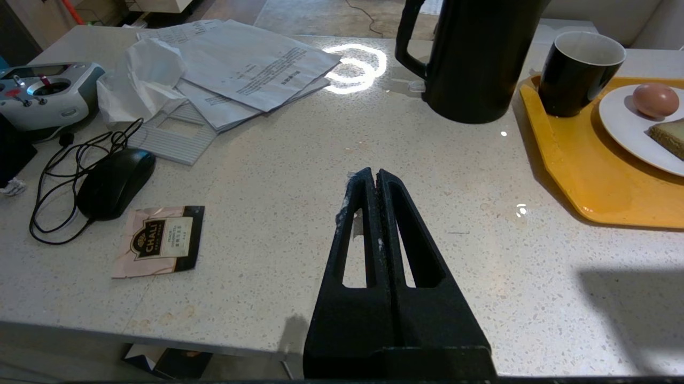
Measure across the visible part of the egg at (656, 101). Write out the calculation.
Actual span ≈ 5.1 cm
Opposite edges: (656, 82), (656, 117)
Span in the image = 117 - 82 = 35 px
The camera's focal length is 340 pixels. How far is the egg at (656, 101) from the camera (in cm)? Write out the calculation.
Depth = focal length × actual span / span in the image = 340 × 5.1 / 35 = 49.5 cm
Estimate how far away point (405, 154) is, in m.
0.49
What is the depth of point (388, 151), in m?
0.49
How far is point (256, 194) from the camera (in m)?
0.45
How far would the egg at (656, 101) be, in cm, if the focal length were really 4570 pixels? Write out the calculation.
Depth = focal length × actual span / span in the image = 4570 × 5.1 / 35 = 665.9 cm
